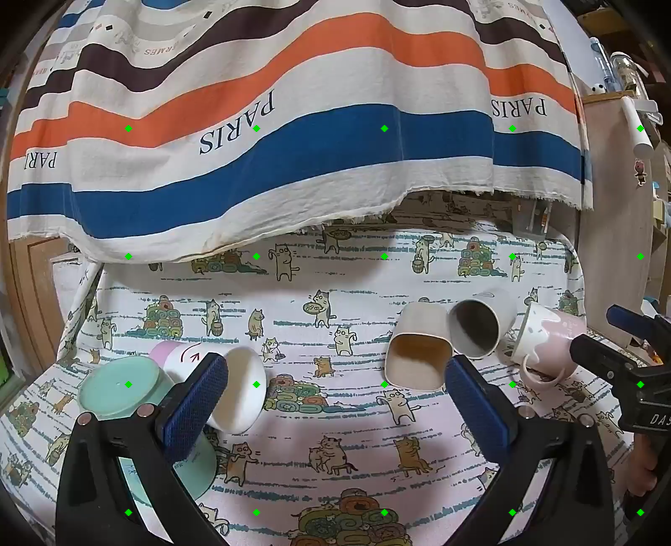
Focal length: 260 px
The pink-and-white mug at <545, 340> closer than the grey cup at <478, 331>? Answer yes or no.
yes
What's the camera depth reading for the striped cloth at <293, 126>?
21.4 centimetres
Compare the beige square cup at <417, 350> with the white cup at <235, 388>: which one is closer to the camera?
the white cup
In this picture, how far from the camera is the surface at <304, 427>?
20.4 centimetres
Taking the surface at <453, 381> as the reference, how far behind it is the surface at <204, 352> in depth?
8.6 centimetres
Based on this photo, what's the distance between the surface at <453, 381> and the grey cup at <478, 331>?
29.4 centimetres
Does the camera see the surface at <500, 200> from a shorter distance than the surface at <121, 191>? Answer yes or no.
no
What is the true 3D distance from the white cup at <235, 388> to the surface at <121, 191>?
28.7 centimetres
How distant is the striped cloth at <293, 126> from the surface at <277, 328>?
25.6 centimetres
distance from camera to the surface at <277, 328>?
34.8 centimetres
